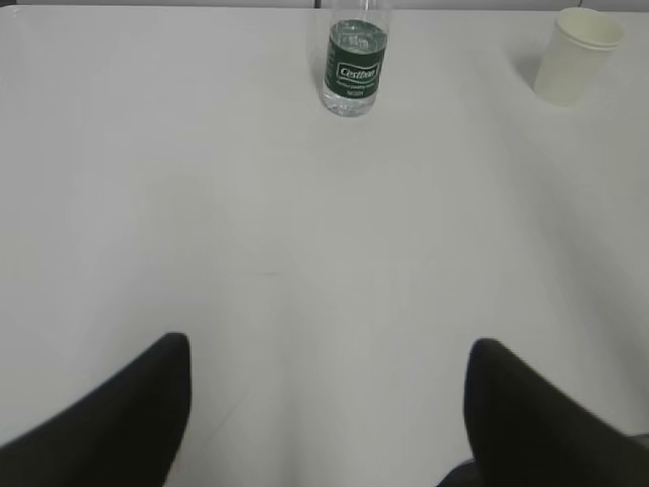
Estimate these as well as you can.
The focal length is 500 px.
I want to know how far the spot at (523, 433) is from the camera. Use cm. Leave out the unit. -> 9
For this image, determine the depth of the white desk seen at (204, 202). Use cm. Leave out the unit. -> 46
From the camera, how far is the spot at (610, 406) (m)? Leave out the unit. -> 0.36
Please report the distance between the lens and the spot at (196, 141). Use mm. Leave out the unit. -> 505
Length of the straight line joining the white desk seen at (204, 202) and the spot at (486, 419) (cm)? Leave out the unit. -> 38
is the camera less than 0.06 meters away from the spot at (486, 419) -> No
